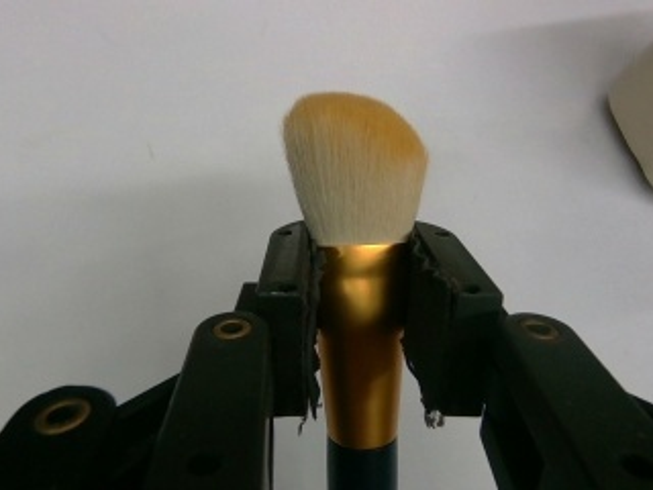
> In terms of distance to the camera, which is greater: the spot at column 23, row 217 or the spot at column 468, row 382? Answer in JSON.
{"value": "spot at column 23, row 217"}
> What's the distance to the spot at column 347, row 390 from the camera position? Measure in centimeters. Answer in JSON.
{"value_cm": 8.9}
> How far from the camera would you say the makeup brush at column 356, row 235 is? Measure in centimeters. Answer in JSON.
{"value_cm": 7.9}
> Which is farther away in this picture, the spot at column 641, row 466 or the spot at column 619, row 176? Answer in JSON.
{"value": "spot at column 619, row 176"}
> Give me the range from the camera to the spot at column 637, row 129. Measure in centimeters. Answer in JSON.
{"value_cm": 22.9}
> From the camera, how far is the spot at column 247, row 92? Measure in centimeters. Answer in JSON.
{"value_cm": 22.9}
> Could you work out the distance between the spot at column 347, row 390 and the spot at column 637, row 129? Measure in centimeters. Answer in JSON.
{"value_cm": 22.7}
